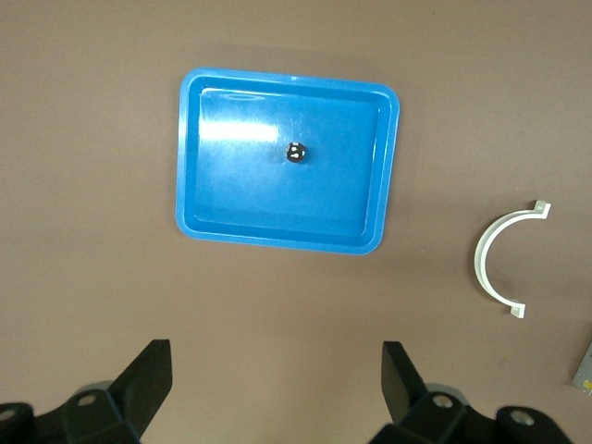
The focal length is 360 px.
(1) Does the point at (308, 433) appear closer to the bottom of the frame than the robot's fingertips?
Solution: Yes.
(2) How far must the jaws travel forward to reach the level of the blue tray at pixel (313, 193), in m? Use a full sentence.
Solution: Along the tool axis, the blue tray sits beyond the tool tip by 0.436 metres.
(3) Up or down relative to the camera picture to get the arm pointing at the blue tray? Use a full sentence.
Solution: To face the blue tray head-on, the arm should shift in its camera frame up.
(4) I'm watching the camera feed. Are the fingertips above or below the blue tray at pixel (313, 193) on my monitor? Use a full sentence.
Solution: The fingertips appear below the blue tray at pixel (313, 193) in the picture.
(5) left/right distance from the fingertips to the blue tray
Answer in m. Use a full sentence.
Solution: The side-to-side move that centers the gripper on the blue tray is 0.033 metres right.
